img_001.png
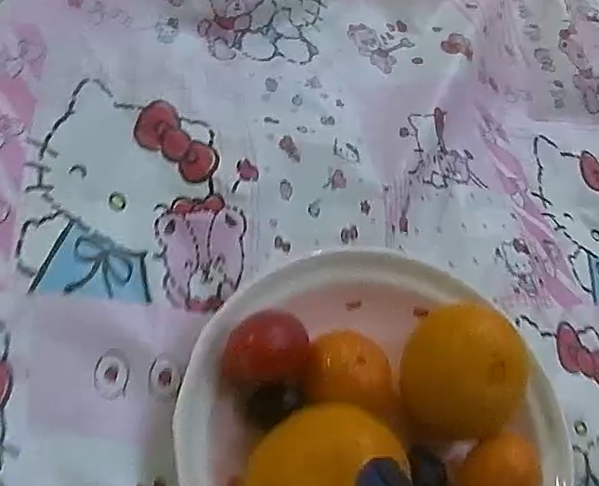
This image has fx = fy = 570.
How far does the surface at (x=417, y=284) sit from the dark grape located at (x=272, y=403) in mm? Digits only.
105
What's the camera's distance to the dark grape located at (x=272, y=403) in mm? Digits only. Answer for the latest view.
229
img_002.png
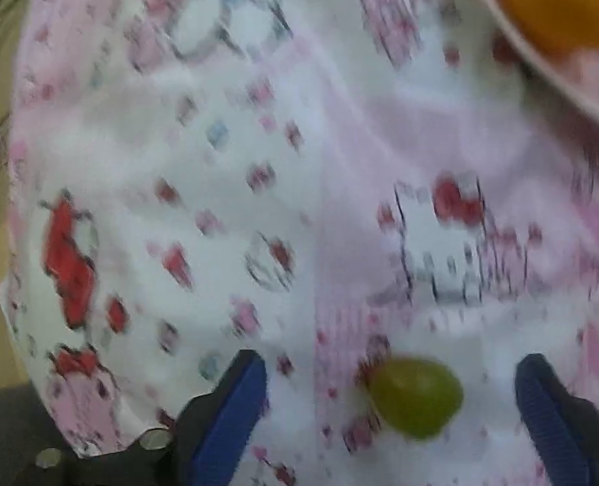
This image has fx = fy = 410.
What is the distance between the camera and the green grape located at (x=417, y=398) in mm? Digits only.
121
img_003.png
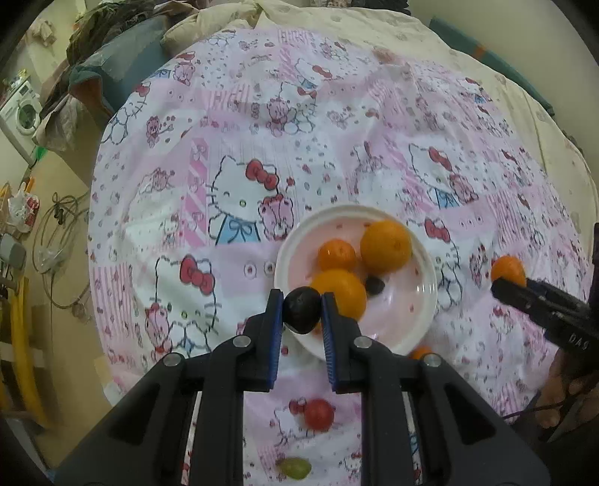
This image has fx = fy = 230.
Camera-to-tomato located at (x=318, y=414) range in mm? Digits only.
181
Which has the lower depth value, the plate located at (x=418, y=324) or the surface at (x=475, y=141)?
plate located at (x=418, y=324)
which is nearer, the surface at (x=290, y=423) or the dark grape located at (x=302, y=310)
dark grape located at (x=302, y=310)
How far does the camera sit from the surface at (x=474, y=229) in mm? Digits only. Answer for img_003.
298
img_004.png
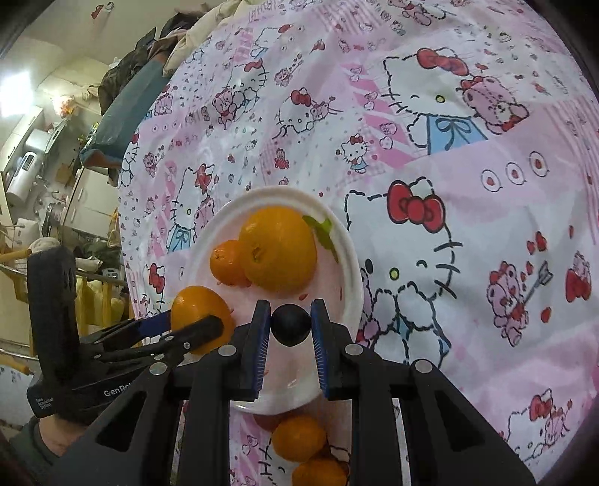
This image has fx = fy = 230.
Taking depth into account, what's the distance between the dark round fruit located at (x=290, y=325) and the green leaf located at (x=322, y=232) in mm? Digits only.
83
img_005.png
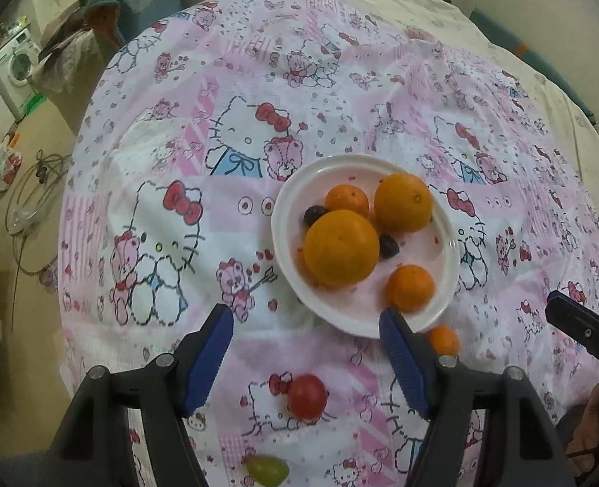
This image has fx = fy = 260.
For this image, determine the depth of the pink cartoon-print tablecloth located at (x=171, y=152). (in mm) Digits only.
232
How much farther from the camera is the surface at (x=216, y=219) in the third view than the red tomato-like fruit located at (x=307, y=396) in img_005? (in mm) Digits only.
97
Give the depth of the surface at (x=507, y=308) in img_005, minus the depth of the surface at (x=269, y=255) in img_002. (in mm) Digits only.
92
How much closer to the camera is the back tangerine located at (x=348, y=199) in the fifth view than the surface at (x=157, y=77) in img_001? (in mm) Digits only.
84
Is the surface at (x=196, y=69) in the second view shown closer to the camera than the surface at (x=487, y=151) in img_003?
yes
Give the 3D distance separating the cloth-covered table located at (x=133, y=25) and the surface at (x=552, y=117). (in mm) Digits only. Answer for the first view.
324
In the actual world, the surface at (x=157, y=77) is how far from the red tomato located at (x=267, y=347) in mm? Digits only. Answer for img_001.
181
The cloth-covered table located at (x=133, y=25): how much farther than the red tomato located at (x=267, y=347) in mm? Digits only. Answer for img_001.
107
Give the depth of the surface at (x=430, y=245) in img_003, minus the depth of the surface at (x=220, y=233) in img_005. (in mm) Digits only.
68
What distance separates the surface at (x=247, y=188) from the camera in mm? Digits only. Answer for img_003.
292
